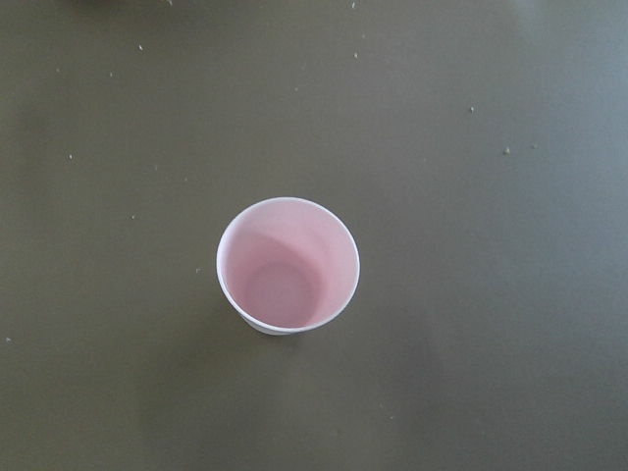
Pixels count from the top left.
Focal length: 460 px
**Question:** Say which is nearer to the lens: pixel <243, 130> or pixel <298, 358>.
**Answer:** pixel <298, 358>

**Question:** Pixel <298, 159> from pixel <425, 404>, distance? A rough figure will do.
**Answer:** 202mm

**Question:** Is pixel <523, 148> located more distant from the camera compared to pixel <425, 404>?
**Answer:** yes

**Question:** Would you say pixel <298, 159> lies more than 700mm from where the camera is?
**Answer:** no

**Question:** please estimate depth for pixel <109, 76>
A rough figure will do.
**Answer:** 356mm

